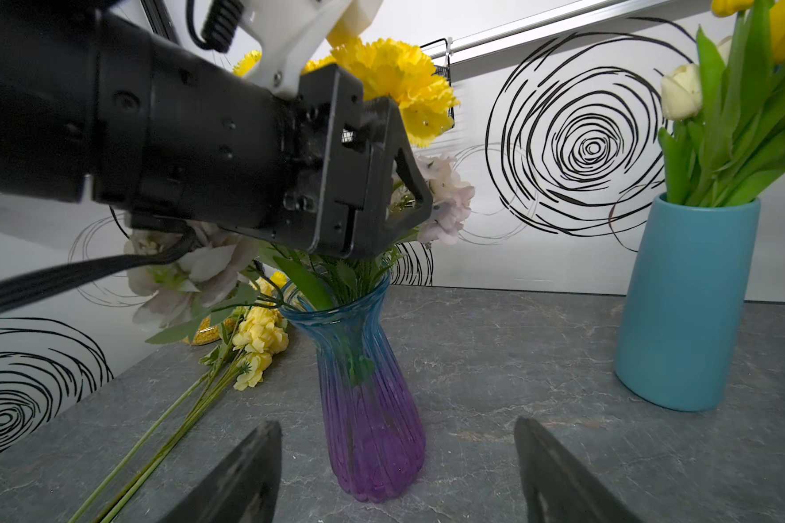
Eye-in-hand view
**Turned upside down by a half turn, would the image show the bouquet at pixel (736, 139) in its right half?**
no

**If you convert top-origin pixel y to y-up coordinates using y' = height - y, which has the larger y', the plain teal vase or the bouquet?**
the bouquet

